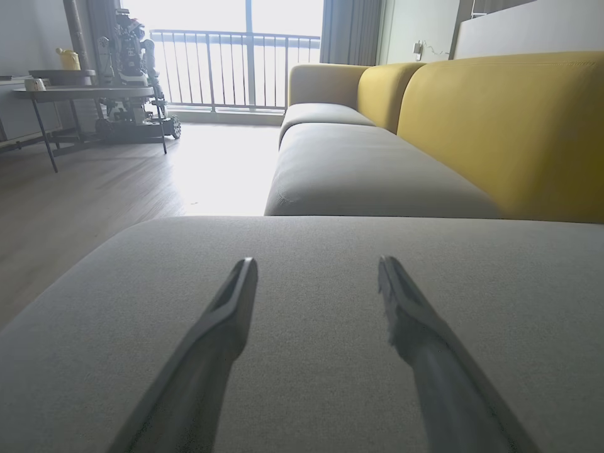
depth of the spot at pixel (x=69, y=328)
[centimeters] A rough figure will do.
30
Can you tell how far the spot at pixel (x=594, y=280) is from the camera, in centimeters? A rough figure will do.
34
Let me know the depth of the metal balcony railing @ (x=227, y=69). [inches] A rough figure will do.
113
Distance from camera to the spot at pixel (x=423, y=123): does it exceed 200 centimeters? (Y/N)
N.
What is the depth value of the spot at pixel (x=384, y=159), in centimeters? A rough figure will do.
89
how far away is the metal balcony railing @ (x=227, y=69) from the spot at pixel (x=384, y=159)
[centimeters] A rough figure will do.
256
